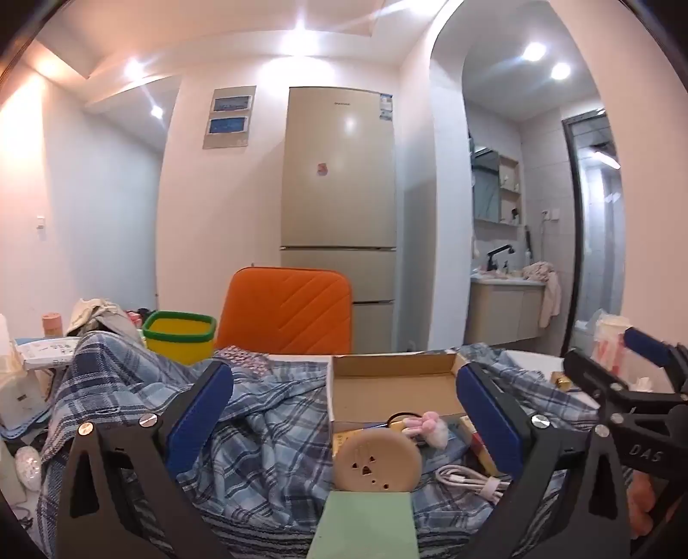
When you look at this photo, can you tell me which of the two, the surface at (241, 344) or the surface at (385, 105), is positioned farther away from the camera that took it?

the surface at (385, 105)

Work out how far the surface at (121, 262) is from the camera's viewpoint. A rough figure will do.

approximately 227 cm

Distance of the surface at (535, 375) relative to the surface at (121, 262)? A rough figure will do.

approximately 353 cm

